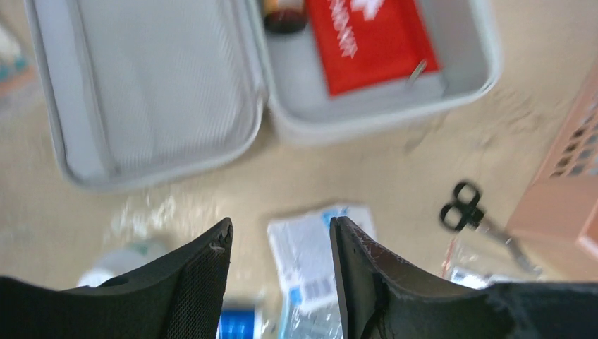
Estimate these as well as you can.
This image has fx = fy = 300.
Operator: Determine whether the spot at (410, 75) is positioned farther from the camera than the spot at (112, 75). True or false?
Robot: True.
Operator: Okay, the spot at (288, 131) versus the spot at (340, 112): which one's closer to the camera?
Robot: The spot at (288, 131).
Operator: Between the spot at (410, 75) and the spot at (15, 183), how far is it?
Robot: 42.9cm.
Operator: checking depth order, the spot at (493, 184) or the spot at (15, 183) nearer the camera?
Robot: The spot at (15, 183).
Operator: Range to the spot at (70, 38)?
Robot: 29.0cm.
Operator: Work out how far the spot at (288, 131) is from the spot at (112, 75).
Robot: 17.3cm.
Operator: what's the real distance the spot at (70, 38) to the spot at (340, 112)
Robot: 27.9cm.
